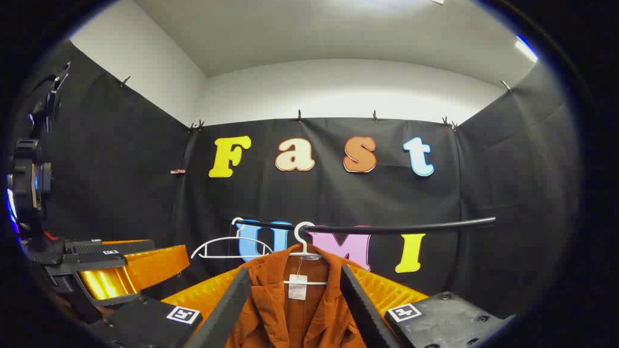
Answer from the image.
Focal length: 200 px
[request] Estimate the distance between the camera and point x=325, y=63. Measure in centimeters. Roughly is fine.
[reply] approximately 212 centimeters
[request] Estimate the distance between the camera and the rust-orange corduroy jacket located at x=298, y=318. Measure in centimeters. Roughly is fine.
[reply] approximately 40 centimeters
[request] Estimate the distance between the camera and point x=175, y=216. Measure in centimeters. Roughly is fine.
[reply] approximately 101 centimeters
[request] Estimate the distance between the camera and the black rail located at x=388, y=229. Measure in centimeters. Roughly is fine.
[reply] approximately 33 centimeters
